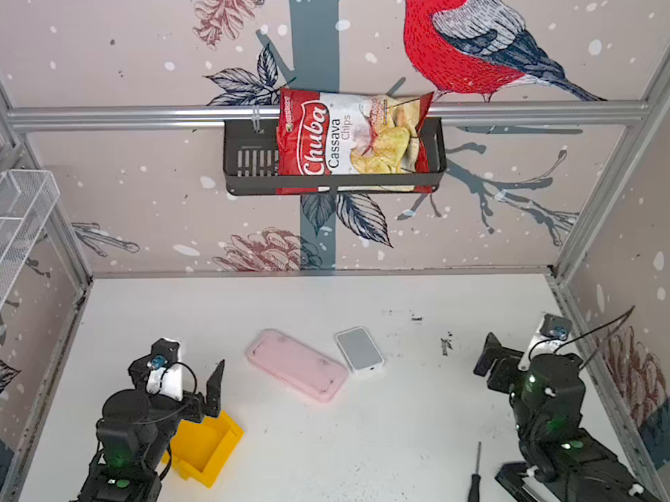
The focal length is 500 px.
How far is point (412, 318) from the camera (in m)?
1.149
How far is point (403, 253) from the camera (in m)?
1.233
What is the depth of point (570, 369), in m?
0.635
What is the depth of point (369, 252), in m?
1.235
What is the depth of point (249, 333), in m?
1.108
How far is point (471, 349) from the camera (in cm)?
109.0
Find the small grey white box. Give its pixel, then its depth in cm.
(360, 352), 106.2 cm
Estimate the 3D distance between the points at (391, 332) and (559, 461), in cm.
54.5
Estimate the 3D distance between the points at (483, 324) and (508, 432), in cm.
26.6
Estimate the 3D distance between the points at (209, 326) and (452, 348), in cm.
53.9
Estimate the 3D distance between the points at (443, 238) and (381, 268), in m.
0.165
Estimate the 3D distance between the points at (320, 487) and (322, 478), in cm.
1.8
